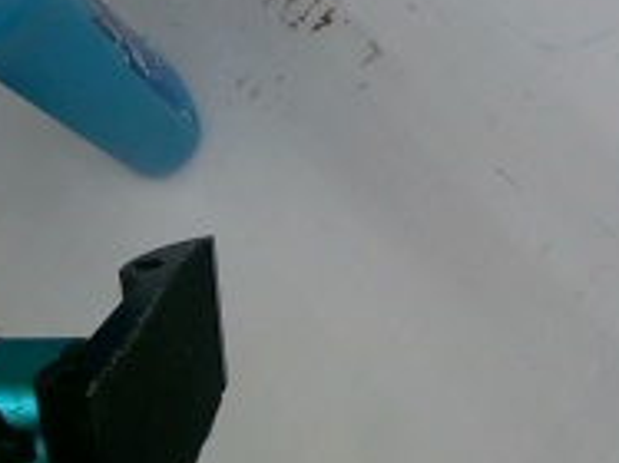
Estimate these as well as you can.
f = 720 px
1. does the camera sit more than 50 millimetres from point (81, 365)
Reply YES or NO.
YES
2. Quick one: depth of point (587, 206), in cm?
34.5 centimetres
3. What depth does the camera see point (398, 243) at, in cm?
35.9 centimetres
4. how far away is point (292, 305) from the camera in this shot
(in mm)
363 millimetres
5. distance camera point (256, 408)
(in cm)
35.7 centimetres
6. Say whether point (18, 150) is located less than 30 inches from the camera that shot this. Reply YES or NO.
YES
